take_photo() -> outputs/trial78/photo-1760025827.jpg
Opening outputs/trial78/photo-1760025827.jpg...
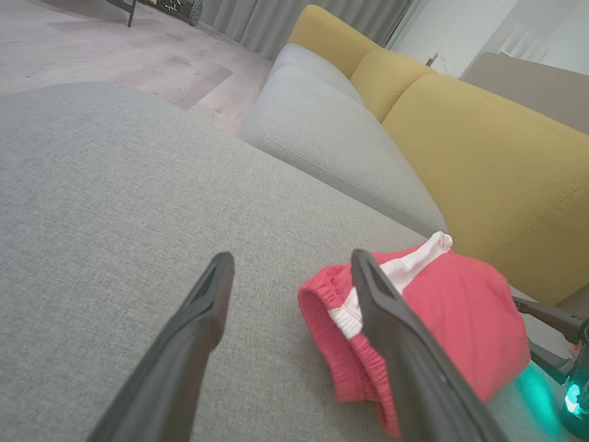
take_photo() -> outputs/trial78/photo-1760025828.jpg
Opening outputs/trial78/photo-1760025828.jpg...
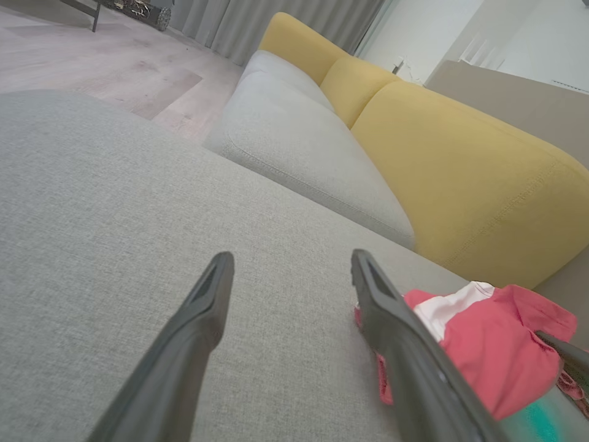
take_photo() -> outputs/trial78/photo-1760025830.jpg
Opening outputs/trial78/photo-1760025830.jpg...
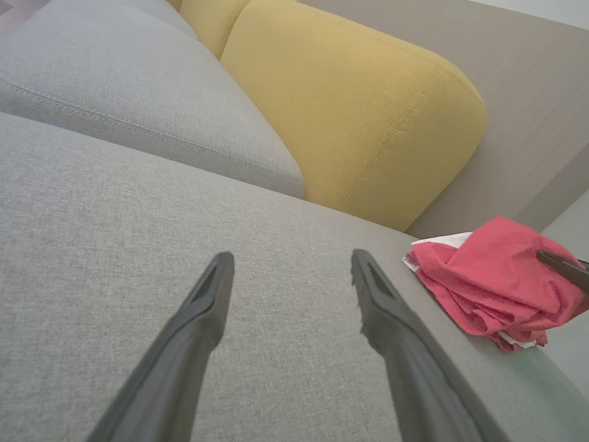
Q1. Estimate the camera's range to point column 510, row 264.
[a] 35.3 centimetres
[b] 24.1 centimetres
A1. a

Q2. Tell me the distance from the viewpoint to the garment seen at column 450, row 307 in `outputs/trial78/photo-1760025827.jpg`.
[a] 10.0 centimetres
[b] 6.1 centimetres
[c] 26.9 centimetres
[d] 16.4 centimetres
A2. c

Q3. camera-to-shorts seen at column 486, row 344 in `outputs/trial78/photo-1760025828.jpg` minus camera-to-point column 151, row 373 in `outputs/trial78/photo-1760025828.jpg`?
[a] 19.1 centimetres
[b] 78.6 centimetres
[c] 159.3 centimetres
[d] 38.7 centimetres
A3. a

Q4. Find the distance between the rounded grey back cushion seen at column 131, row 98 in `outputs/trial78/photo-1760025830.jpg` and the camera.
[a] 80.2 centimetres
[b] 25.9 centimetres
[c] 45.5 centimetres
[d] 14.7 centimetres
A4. c

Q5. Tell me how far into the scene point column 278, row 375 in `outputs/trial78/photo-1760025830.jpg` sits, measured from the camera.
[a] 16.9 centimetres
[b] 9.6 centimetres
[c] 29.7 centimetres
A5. a

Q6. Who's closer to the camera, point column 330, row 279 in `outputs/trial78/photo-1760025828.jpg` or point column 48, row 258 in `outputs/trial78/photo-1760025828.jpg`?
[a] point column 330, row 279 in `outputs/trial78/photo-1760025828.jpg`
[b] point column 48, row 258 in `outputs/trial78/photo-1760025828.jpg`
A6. b

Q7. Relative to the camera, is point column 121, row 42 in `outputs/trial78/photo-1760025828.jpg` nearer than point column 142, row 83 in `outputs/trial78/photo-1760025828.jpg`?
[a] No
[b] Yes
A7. a

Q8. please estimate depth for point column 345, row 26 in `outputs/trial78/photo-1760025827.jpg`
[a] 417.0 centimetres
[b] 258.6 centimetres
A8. b

